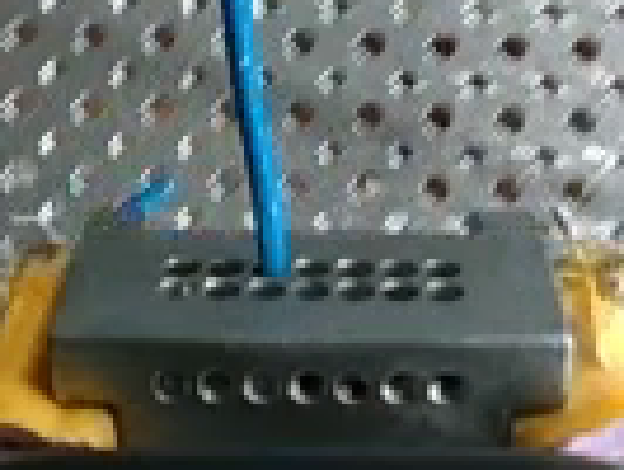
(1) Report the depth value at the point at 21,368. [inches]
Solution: 5
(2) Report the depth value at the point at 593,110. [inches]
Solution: 16
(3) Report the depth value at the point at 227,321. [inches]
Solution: 5
